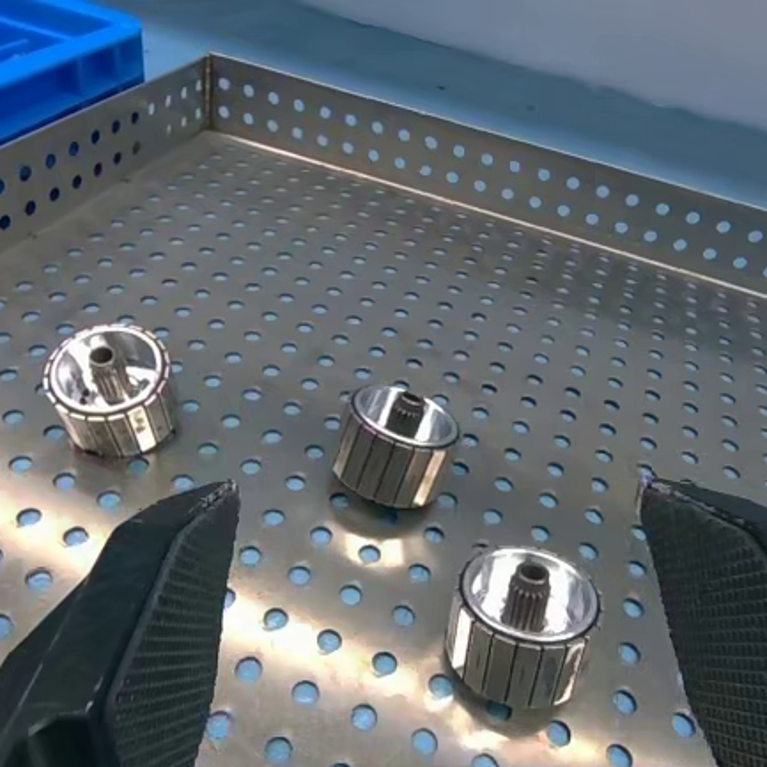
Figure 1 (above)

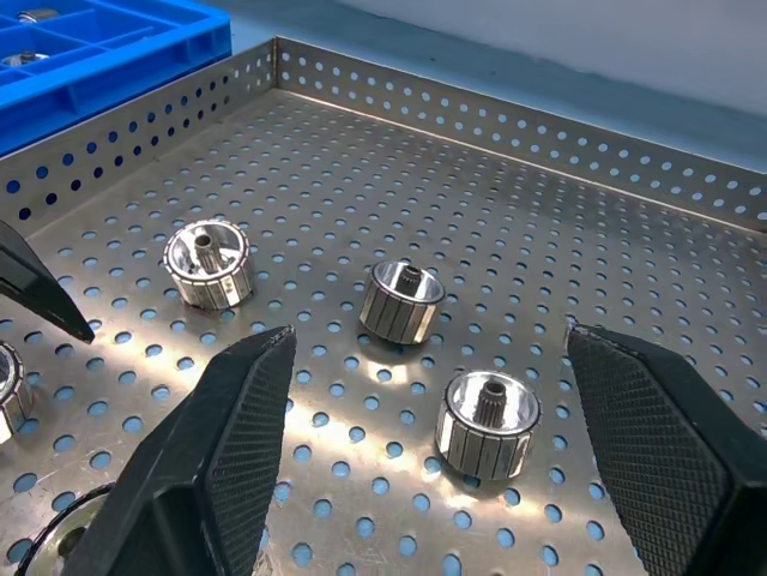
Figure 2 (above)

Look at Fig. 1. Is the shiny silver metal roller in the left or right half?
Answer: Left.
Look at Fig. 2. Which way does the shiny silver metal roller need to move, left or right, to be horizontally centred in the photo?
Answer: Right.
